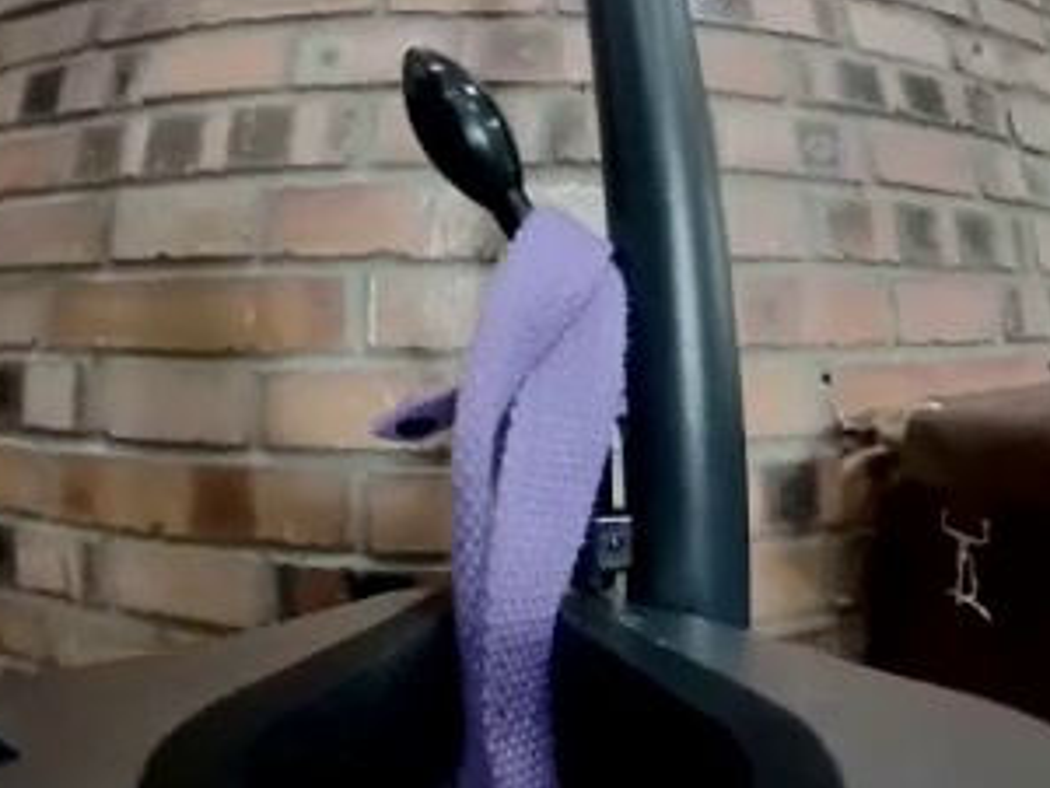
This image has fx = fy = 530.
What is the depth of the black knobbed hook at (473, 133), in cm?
12.2
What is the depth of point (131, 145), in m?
0.338
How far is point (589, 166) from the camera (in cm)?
34.9
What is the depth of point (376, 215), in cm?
33.8
